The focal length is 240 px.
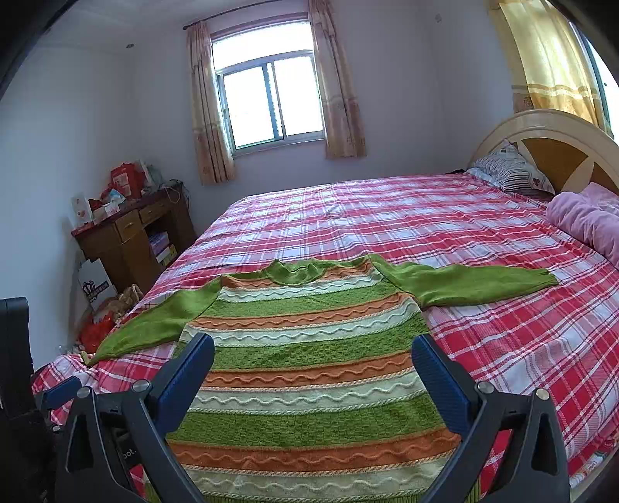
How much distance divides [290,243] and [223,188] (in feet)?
5.99

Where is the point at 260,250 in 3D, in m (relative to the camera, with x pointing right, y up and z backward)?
(-0.142, 0.047, -0.661)

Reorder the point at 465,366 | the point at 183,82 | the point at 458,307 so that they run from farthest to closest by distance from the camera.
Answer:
the point at 183,82, the point at 458,307, the point at 465,366

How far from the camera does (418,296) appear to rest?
0.37m

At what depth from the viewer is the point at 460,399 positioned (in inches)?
2.52

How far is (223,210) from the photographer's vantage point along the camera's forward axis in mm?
2250

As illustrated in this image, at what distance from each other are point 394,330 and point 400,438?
16.4cm

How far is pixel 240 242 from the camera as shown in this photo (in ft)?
2.40

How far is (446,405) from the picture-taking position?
0.237 ft

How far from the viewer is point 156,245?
66.33 inches

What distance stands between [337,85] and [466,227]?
72.16 inches

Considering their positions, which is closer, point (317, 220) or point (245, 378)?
point (245, 378)

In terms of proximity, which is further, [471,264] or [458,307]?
[471,264]

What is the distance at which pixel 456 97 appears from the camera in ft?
4.70

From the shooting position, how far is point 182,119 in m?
1.78

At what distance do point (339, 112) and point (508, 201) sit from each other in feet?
5.20

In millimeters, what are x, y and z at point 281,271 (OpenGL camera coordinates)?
(-64, -9, -524)
